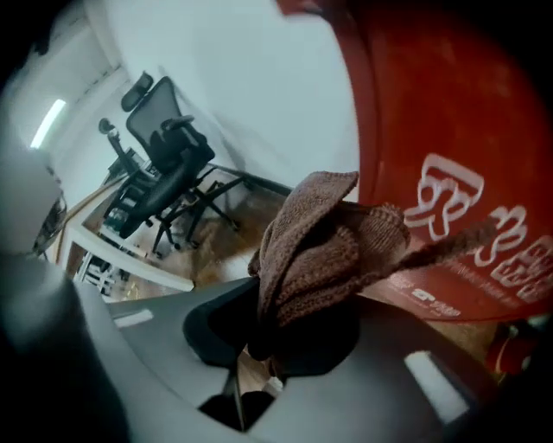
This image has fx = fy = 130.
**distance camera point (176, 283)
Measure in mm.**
501 millimeters

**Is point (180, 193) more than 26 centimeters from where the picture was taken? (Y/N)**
Y

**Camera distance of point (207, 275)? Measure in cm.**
60.7 centimeters

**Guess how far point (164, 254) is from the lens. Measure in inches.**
33.9 inches

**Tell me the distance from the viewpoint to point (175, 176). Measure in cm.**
45.8 centimeters

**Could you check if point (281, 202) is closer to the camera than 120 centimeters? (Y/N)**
Y

